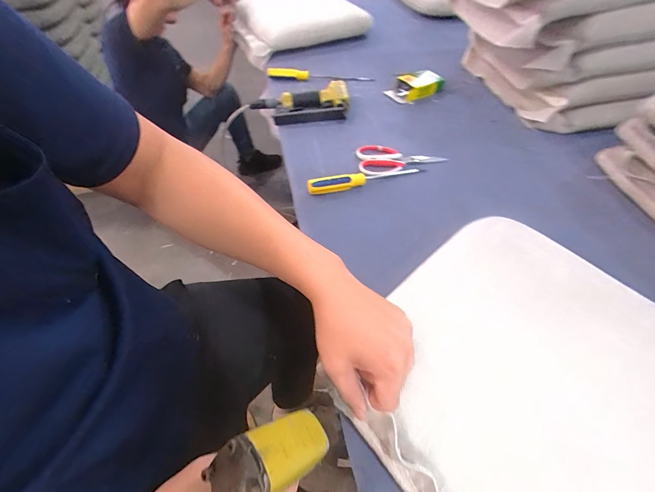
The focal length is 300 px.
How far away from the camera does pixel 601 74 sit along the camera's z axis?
2.261 ft

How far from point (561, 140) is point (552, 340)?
629mm

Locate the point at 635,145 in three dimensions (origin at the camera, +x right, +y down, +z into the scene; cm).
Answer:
(59.3, -19.5, 58.2)

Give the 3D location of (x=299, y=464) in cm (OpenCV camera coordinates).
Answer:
(-2.0, 16.0, 22.4)

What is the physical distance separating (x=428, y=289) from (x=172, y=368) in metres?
0.342

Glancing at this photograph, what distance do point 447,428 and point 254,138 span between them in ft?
5.552

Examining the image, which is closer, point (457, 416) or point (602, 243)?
point (457, 416)

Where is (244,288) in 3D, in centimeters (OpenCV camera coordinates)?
(-16.9, 8.6, 62.3)

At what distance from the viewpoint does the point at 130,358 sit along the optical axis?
0.297 meters

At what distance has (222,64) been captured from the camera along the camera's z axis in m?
1.382

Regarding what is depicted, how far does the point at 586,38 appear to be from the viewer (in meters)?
0.681

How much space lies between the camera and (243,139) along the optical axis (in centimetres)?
169.2

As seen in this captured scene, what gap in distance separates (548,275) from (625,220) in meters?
0.347

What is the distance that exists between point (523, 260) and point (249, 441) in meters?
0.391

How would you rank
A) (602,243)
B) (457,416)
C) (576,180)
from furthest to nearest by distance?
(576,180), (602,243), (457,416)

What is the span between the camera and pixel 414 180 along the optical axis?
0.624 metres

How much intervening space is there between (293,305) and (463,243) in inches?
13.71

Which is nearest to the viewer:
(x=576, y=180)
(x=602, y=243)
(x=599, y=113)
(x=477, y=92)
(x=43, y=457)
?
(x=43, y=457)

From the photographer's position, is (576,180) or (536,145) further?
(536,145)

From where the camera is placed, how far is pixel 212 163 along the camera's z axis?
356 millimetres

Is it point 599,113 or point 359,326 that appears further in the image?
point 599,113

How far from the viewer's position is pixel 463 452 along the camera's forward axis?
304mm

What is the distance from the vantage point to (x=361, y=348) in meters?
0.284
